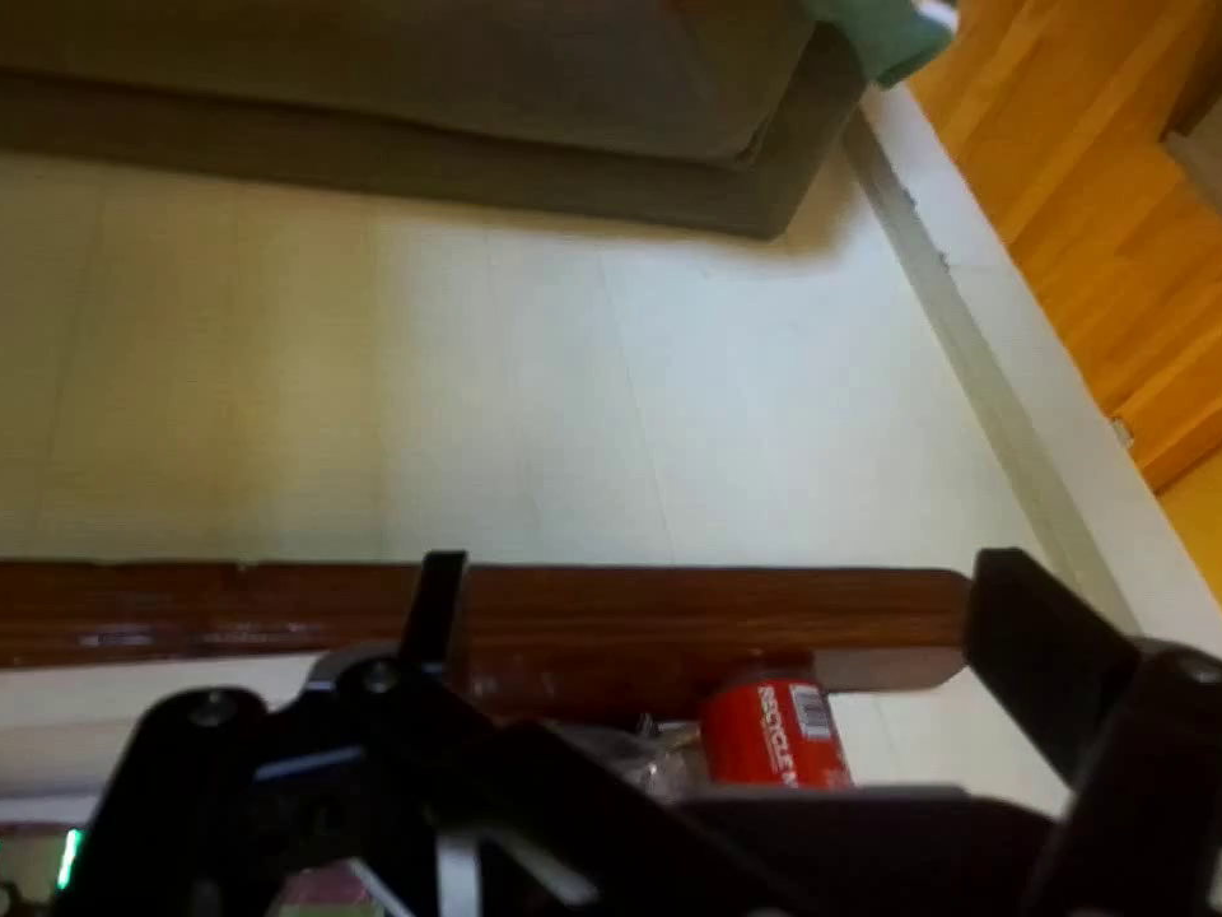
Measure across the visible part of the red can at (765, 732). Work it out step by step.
Real span ≈ 6.3 cm
Edges: (700, 732), (835, 732)
Span in the image = 835 - 700 = 135 px
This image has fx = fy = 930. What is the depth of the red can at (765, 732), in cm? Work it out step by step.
Depth = focal length * real span / span in the image = 930 * 6.3 / 135 = 43.4 cm
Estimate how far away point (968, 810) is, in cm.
9.5
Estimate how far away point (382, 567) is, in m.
0.395
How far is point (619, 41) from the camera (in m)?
0.606
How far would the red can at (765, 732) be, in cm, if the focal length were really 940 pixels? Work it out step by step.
Depth = focal length * real span / span in the image = 940 * 6.3 / 135 = 43.9 cm
